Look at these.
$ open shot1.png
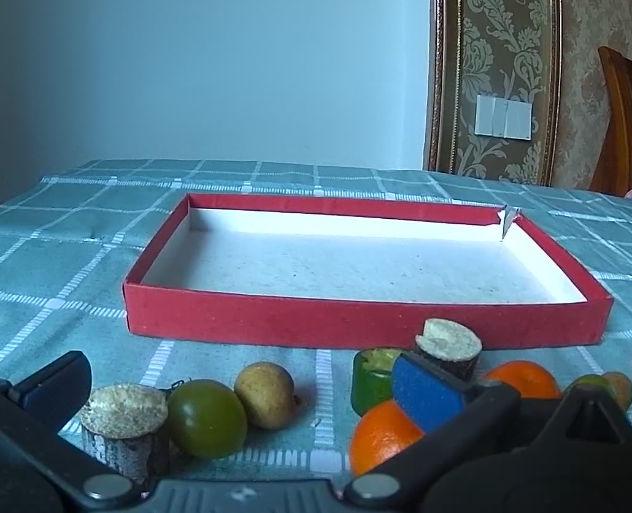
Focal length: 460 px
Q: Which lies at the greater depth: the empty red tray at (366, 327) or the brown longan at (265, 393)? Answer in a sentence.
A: Measured from the camera, the farther of the empty red tray at (366, 327) and the brown longan at (265, 393) is the empty red tray.
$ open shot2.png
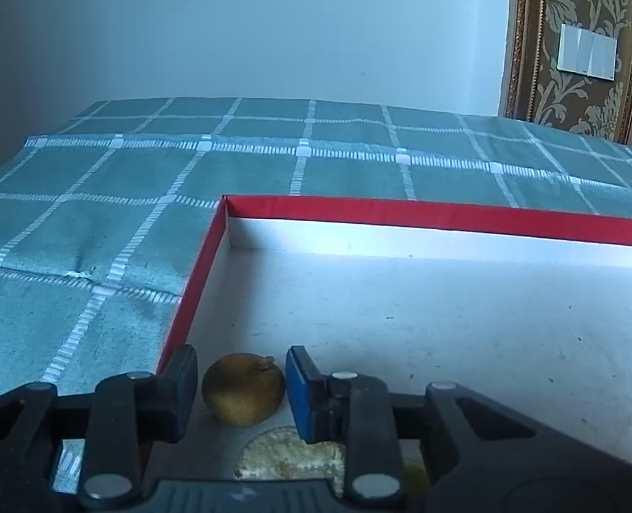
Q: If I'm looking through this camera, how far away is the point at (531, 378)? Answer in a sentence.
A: Looking through the camera, the point at (531, 378) is about 19.8 centimeters away.
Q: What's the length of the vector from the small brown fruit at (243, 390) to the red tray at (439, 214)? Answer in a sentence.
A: The small brown fruit at (243, 390) and the red tray at (439, 214) are 16.1 centimeters apart.
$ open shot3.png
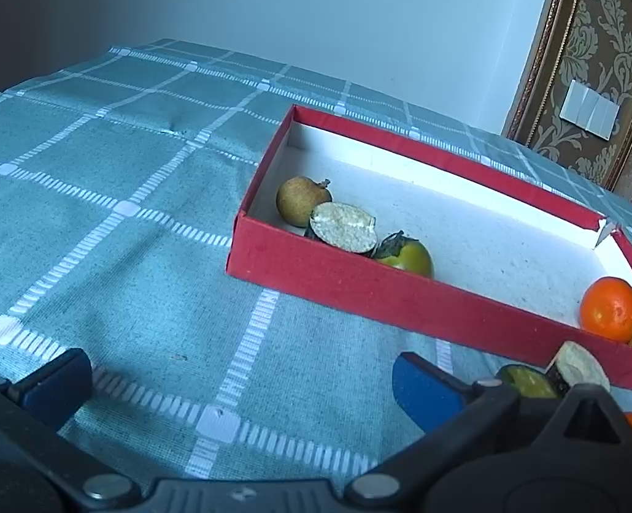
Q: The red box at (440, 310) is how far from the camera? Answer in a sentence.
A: The camera sees the red box at (440, 310) at a depth of 20.8 centimeters.
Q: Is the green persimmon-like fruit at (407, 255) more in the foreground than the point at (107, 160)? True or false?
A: True
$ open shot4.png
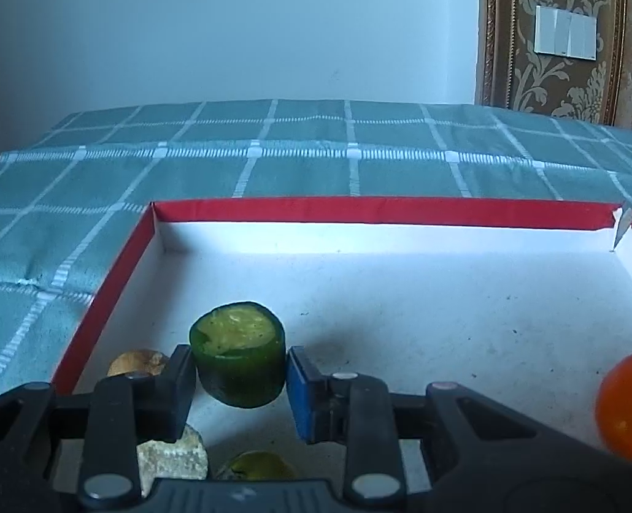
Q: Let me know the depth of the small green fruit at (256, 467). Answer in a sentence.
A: From where the picture was taken, the small green fruit at (256, 467) is about 12.7 centimeters away.
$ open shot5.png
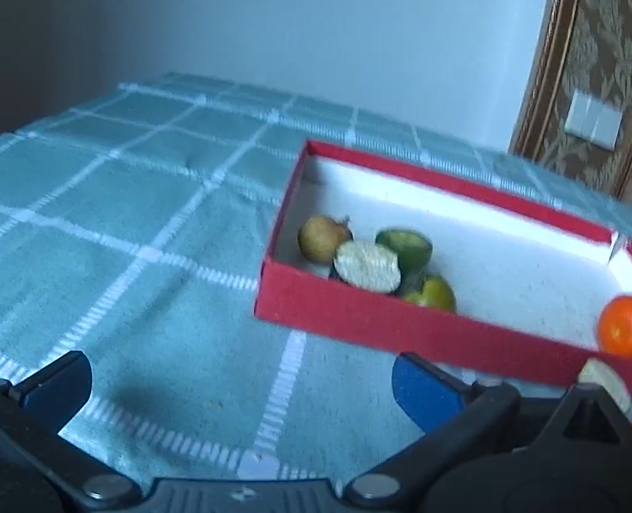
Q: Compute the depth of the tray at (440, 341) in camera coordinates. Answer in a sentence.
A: The z-distance from the camera to the tray at (440, 341) is 20.9 centimeters.
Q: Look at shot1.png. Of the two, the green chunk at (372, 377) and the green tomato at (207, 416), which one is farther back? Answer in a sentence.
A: Between the green chunk at (372, 377) and the green tomato at (207, 416), the one lying at greater depth is the green chunk.
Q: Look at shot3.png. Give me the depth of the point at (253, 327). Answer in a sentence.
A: The camera is separated from the point at (253, 327) by 19.4 centimeters.
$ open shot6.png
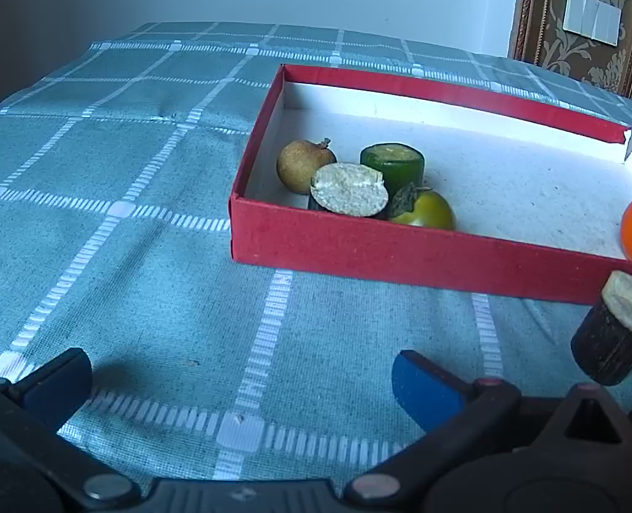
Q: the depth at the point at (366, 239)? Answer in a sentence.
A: Measured from the camera, the point at (366, 239) is 18.2 centimeters away.
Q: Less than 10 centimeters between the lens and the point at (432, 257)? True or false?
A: False
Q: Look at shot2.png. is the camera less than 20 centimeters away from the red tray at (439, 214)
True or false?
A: False
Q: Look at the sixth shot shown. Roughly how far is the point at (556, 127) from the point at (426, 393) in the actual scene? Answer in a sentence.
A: The Euclidean distance from the point at (556, 127) to the point at (426, 393) measures 30.4 centimeters.
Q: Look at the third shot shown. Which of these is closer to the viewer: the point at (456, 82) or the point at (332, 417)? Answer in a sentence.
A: For the point at (456, 82) versus the point at (332, 417), closer to the camera is the point at (332, 417).
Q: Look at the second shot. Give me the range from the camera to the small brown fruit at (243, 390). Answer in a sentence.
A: The camera sees the small brown fruit at (243, 390) at a depth of 15.9 centimeters.
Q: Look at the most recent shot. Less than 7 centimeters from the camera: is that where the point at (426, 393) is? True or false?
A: False
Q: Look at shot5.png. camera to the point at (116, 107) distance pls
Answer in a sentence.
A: The depth of the point at (116, 107) is 44.7 centimeters.
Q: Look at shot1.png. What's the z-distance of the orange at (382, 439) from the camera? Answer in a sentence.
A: The estimated depth of the orange at (382, 439) from the camera is 15.8 centimeters.
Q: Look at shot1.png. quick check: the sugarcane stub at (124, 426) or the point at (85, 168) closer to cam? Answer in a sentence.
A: Weighing the sugarcane stub at (124, 426) against the point at (85, 168) for camera distance, the nearer is the sugarcane stub at (124, 426).
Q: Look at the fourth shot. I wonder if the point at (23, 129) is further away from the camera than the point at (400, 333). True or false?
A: True
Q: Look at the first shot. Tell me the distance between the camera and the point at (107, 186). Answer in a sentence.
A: The camera depth at the point at (107, 186) is 54.6 centimeters.
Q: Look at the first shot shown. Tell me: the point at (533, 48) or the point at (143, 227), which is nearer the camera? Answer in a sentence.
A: Of the point at (533, 48) and the point at (143, 227), nearest the camera position is the point at (143, 227).
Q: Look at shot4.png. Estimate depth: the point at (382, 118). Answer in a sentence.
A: The point at (382, 118) appears at a camera distance of 49.8 centimeters.
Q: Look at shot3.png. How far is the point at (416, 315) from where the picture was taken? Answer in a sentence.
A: The point at (416, 315) has a depth from the camera of 21.3 centimeters.
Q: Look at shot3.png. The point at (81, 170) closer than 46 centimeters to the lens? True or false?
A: True
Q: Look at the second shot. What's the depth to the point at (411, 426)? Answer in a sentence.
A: The z-distance from the camera to the point at (411, 426) is 9.7 centimeters.
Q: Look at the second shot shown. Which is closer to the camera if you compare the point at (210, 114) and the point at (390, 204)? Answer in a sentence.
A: Checking the point at (210, 114) against the point at (390, 204), the one with less depth is the point at (390, 204).
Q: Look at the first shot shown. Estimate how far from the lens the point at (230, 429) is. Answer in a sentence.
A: The distance between the lens and the point at (230, 429) is 16.9 centimeters.
